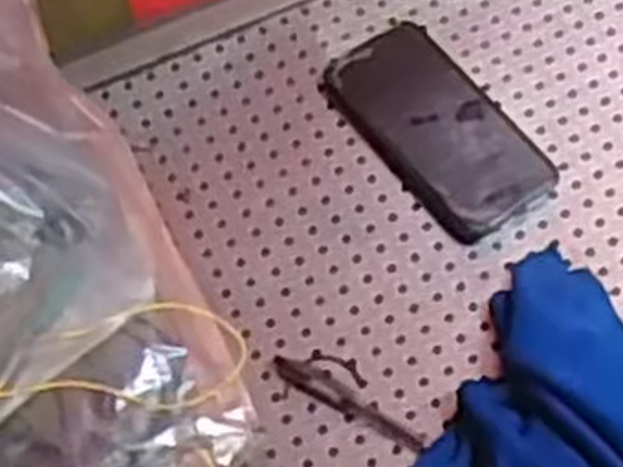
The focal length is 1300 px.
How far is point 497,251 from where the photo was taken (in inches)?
32.46

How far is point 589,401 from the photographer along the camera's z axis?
27.69 inches

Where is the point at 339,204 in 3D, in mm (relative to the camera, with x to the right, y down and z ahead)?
(19, -19, 865)

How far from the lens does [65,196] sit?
0.855m

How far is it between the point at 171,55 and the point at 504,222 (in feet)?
0.925

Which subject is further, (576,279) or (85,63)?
(85,63)

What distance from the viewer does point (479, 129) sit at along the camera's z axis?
874mm

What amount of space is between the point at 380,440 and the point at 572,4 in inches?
14.51

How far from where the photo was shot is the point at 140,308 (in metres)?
0.807

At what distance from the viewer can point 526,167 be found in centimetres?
85.2

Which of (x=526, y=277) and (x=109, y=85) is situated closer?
(x=526, y=277)

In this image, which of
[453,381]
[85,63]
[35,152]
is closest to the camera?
[453,381]

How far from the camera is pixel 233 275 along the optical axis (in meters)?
0.845

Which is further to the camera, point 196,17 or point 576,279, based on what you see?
point 196,17

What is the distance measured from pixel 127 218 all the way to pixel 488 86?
0.260m

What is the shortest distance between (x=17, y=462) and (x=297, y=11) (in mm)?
383

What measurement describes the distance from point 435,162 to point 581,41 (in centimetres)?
15.2

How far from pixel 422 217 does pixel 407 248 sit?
2.4 cm

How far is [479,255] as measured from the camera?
0.825 metres

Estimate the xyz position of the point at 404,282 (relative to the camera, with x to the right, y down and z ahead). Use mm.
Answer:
(59, 31, 826)

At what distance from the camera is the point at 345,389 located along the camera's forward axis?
0.788 meters

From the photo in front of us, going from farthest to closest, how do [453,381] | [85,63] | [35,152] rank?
[85,63]
[35,152]
[453,381]

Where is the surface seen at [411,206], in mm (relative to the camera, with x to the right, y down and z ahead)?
(66, -18, 853)
